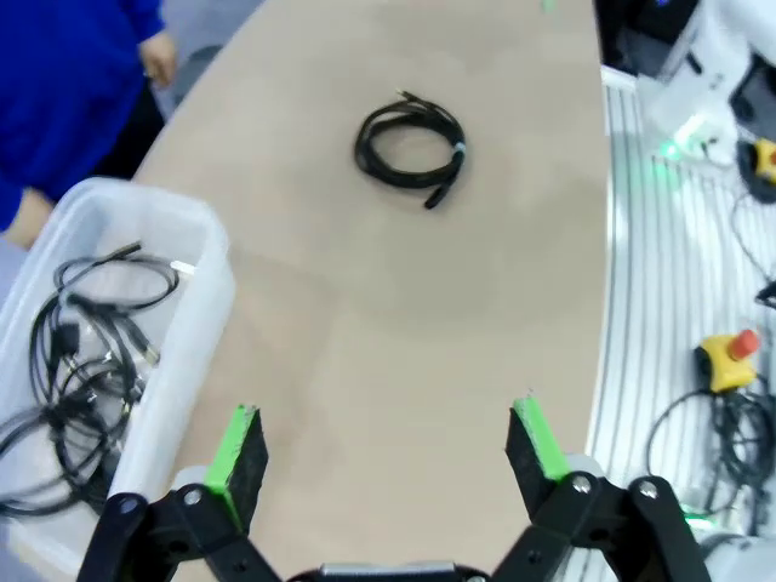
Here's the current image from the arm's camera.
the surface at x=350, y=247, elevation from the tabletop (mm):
0
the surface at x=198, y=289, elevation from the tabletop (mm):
110
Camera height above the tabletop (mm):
411
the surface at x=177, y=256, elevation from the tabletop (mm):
25
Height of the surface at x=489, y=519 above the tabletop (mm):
0
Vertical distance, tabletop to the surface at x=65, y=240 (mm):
92
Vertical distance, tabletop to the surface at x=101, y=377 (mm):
26
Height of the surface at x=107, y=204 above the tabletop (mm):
97
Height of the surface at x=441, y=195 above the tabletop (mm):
16
